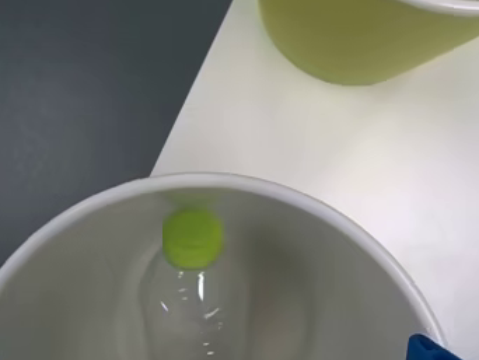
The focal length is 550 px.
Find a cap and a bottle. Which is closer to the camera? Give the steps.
Cap: at (193, 236), depth ≈ 28.1 cm
Bottle: at (198, 334), depth ≈ 38.9 cm
Compare the depths: 28.1 < 38.9
Closer: cap
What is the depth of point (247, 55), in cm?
45.3
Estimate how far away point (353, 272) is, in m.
0.245
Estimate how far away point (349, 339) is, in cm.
30.7
